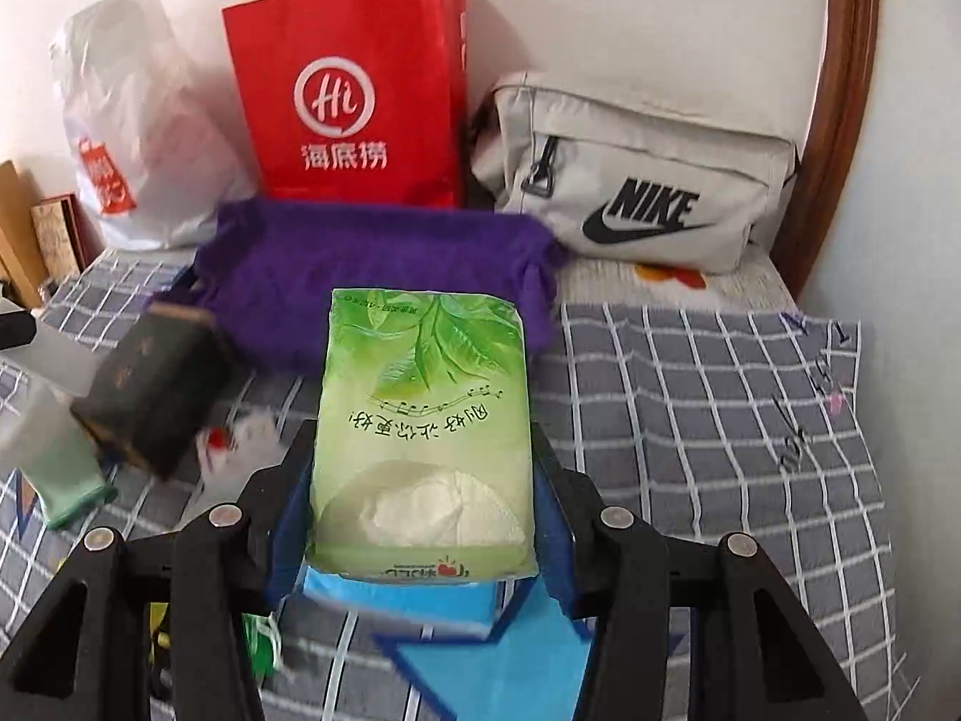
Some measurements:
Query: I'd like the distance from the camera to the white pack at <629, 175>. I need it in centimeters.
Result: 37 cm.
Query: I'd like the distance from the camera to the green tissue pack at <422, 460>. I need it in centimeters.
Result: 9 cm.
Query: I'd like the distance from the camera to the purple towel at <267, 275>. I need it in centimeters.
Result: 43 cm.
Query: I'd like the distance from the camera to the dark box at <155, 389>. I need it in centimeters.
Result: 26 cm.
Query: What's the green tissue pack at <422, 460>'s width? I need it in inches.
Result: 2 in.
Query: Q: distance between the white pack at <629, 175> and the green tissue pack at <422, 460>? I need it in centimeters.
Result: 38 cm.
